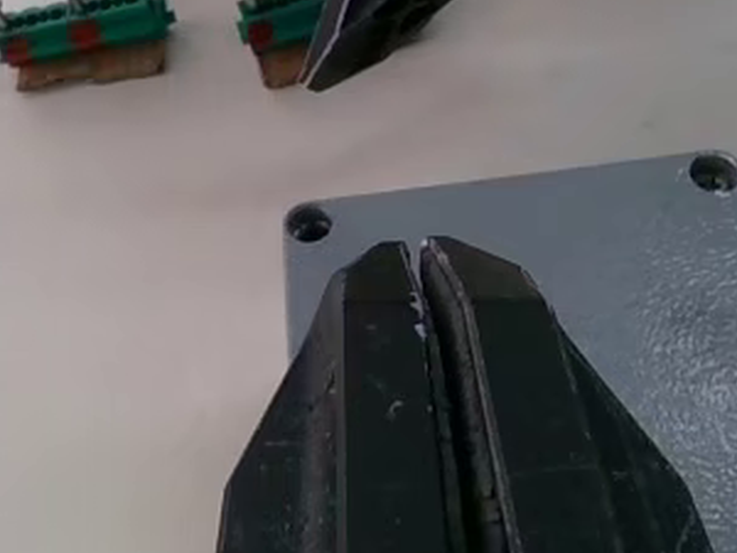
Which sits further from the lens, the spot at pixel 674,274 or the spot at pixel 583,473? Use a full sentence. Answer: Comparing how far the spot at pixel 583,473 and the spot at pixel 674,274 are from the camera, the farther is the spot at pixel 674,274.
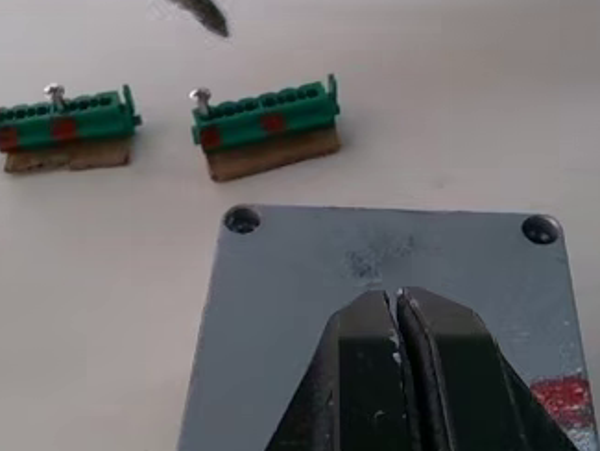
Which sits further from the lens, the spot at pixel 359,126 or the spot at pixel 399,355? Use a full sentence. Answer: Comparing how far the spot at pixel 399,355 and the spot at pixel 359,126 are from the camera, the farther is the spot at pixel 359,126.
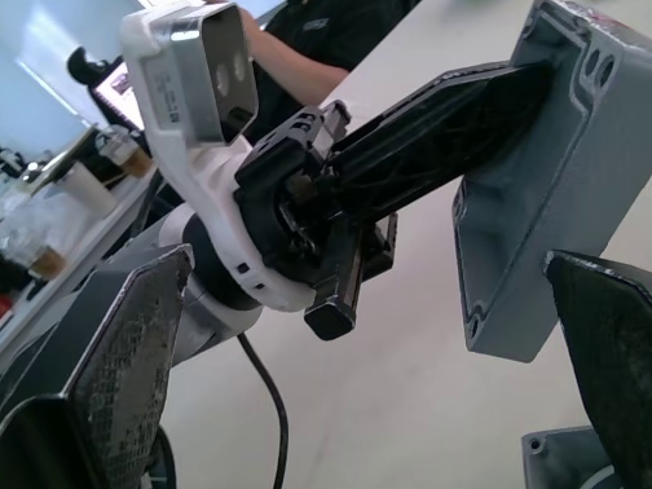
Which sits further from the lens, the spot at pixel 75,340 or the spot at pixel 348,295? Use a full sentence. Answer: Comparing how far the spot at pixel 348,295 and the spot at pixel 75,340 are from the camera, the farther is the spot at pixel 348,295.
